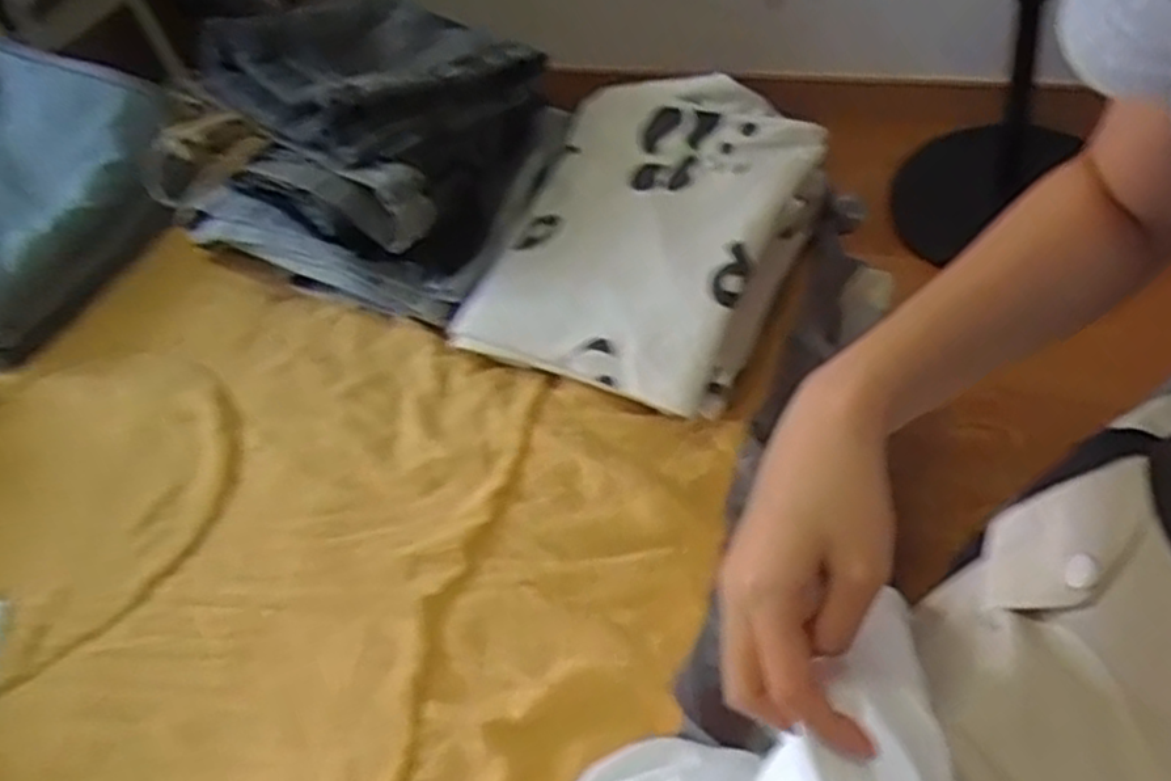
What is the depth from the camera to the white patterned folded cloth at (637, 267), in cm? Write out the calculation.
Edge pixels: (732, 77), (577, 381)
Actual size across the line of sight ~ 25.5 cm
Size in the image = sqrt((732 - 577)**2 + (381 - 77)**2) = 341 px
Focal length ~ 940 px
Depth = focal length * actual size / size in the image = 940 * 25.5 / 341 = 70.3 cm
